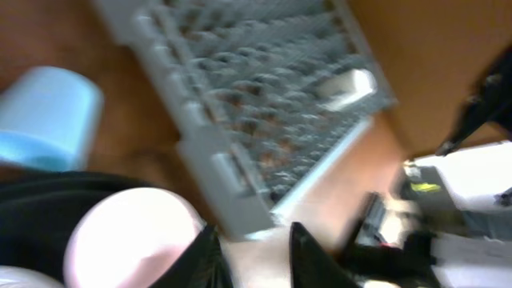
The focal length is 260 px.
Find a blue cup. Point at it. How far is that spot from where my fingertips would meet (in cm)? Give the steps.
Where the fingertips would meet: at (253, 236), depth ~ 9.5 cm
Blue cup: at (52, 102), depth ~ 23.9 cm
Ahead = object depth - fingertip depth = 23.9 - 9.5 = 14.4 cm
Right of the fingertips ~ -18.9 cm
Down from the fingertips ~ -7.3 cm
Total distance = sqrt(ahead**2 + right**2 + down**2) = sqrt(14.4**2 + (-18.9)**2 + (-7.3)**2) = 24.9 cm
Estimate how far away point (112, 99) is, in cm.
32.5
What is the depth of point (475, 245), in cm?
37.2
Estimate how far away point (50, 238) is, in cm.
25.0
